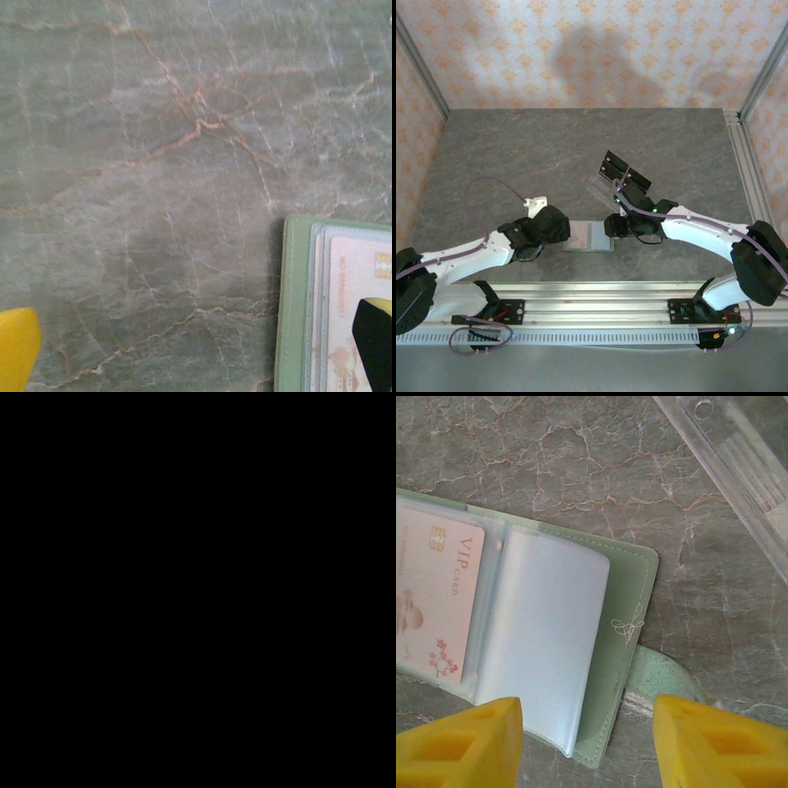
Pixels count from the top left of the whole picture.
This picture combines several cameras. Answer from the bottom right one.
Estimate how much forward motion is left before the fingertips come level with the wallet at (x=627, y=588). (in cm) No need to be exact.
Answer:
6cm
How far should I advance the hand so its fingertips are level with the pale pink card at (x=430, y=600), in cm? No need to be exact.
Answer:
8cm
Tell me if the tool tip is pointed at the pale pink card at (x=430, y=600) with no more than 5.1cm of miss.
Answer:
No
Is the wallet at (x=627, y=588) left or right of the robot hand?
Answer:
Right
